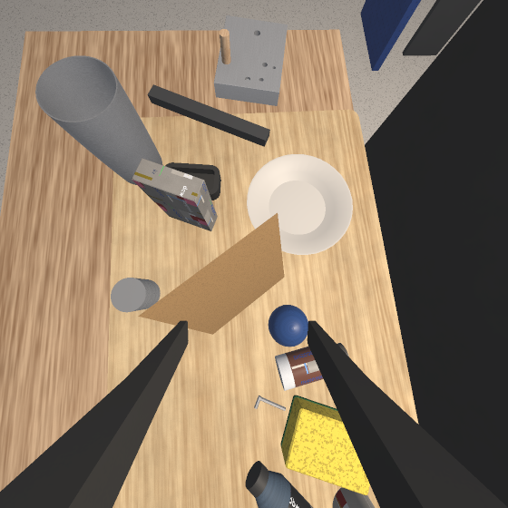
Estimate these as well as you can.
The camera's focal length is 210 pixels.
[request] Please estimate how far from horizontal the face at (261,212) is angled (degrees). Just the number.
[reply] 29
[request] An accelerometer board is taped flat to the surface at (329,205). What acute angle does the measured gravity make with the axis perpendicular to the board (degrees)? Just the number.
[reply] 24
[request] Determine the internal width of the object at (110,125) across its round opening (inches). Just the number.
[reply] 3.2
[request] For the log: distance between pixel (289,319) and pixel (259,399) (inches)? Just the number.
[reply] 5.2
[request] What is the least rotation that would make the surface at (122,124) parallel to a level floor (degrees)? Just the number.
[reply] 89
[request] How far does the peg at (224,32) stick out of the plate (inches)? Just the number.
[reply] 1.6
